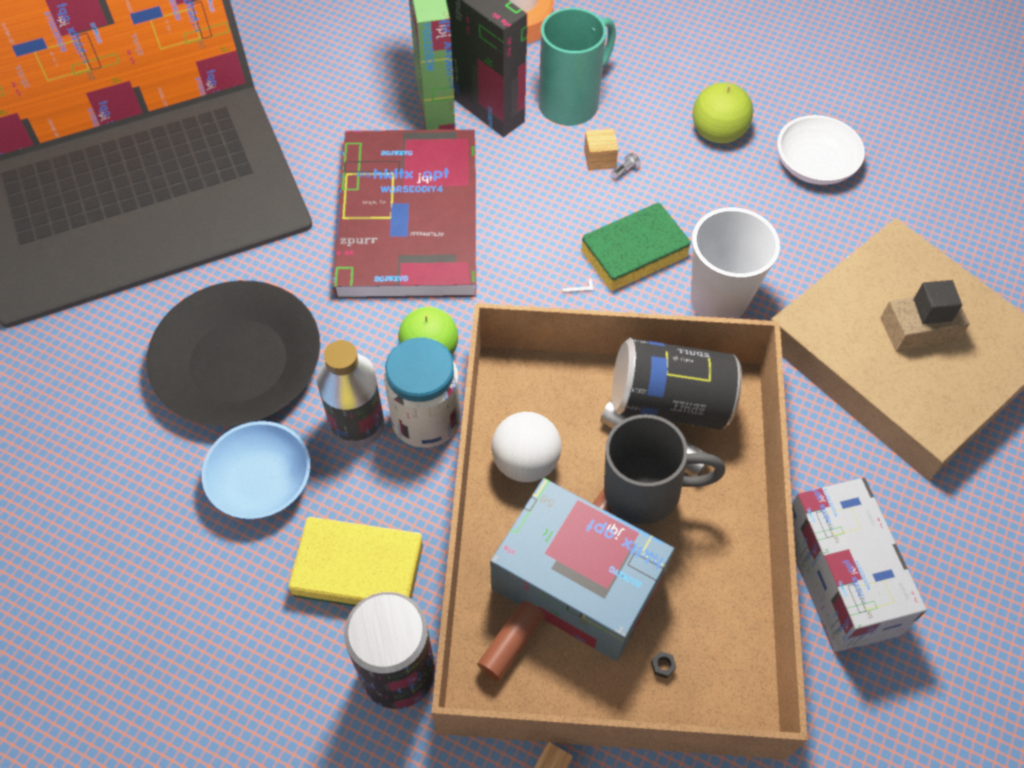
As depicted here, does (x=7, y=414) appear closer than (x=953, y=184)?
Yes

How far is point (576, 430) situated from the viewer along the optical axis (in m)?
1.08

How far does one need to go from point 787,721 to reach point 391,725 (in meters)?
0.34

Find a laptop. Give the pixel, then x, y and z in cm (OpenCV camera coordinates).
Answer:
(129, 150), at (-44.1, -27.0, 125.2)

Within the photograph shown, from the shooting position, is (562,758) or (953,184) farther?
(953,184)

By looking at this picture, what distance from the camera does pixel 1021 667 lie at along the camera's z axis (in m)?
0.97

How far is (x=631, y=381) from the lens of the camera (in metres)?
1.01

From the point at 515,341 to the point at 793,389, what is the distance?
289 mm

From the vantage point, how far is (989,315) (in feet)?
3.64

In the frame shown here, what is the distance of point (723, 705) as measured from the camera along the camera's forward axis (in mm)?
946

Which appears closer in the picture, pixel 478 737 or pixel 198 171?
pixel 478 737

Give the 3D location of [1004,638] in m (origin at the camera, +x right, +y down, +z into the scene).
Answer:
(0.445, 0.230, 0.981)

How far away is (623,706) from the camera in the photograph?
3.100ft

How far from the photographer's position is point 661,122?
4.256 ft

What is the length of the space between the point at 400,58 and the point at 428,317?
432 mm

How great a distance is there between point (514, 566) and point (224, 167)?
60.6 cm

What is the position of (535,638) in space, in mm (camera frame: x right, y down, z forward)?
(21, 229, 975)

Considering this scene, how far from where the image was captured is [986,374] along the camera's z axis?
1073mm
